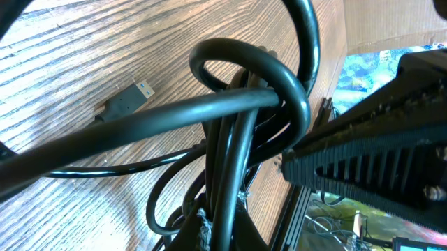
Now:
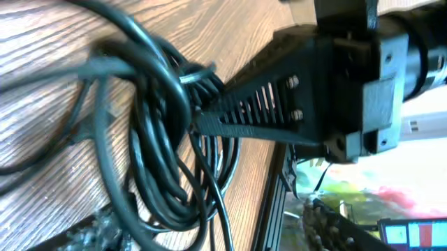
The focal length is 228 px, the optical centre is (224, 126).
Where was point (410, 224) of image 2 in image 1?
[429, 249]
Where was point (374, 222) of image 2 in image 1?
[388, 239]
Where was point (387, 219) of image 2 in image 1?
[404, 238]
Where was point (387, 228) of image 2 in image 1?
[402, 247]
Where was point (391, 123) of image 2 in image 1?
out of view
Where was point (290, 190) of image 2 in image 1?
[316, 192]
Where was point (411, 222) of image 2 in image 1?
[430, 246]
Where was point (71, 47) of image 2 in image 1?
[142, 16]
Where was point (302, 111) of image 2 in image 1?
moved
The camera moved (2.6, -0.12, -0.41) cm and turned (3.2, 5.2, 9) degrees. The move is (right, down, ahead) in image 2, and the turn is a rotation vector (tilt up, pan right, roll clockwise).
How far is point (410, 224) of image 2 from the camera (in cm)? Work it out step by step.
Match in image 1: (429, 249)
Lens distortion: small
With the camera's turn undone = (429, 249) rotated by (-3.2, -5.2, -9) degrees = (415, 225)
Parallax in x = 415 - 410 = 5 px, too small to triangulate
Estimated depth ≈ 136.1 cm
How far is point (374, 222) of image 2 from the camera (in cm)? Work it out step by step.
Match in image 1: (388, 239)
Lens distortion: small
With the camera's turn undone = (388, 239) rotated by (-3.2, -5.2, -9) degrees = (378, 223)
Parallax in x = 378 - 374 = 4 px, too small to triangulate
Estimated depth ≈ 152.0 cm
